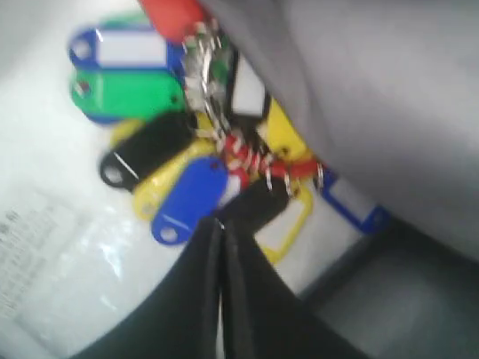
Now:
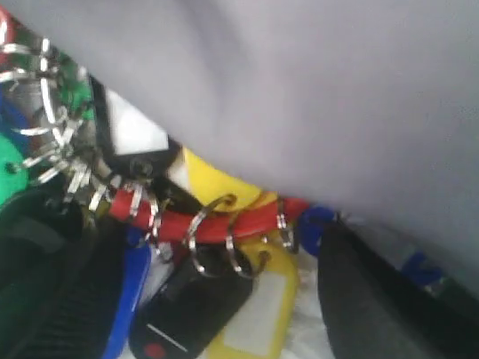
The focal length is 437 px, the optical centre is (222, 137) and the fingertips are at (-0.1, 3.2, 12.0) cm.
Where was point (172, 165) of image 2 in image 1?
[259, 124]
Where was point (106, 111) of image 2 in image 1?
[233, 84]
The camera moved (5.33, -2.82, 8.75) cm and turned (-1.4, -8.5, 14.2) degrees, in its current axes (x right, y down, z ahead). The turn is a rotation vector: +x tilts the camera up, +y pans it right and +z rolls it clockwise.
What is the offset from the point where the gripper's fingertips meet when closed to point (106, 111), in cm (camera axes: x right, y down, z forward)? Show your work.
Match in image 1: (233, 84)
Lens distortion: small
Without the rotation = (233, 84) rotated by (1.4, 8.5, -14.2) degrees = (283, 63)
Parallax in x = 283 − 106 = 177 px
Pixels from centre = 283 − 222 = 61 px
Depth = (focal length × move right − pixels from centre × move ahead) / parallax = (437 × 5.33 − 61 × 8.75) / 177 = (2329.21 − 533.75) / 177 = 1795.46 / 177 = 10.1 cm
Right of the camera = (x − centre x) × depth / focal length = (106 − 222) × 10.1 / 437 = -2.7 cm
Down from the camera = (y − centre y) × depth / focal length = (111 − 137) × 10.1 / 437 = -0.6 cm
From the fingertips = (right, down, depth) − fingertips = (-2.7, -0.6, 10.1) − (-0.1, 3.2, 12.0) = (-2.6, -3.8, -1.9) cm
Would the fingertips close on that exact spot? no
